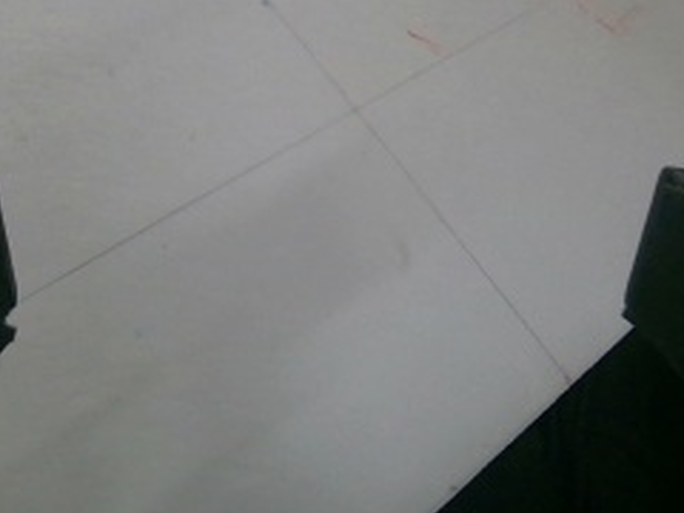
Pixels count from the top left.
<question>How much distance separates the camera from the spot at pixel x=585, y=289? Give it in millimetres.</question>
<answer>208 mm from the camera.</answer>
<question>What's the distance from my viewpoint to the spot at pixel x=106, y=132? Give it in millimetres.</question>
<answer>Close to 177 mm.</answer>
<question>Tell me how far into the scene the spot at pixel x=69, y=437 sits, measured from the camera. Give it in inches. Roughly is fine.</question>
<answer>6 in or so.</answer>
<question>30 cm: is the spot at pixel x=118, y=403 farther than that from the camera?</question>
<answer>no</answer>
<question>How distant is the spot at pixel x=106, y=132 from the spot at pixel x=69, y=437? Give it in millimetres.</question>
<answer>Roughly 87 mm.</answer>
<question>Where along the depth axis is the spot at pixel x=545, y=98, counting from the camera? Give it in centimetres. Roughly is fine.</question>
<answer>It's 23 cm away.</answer>
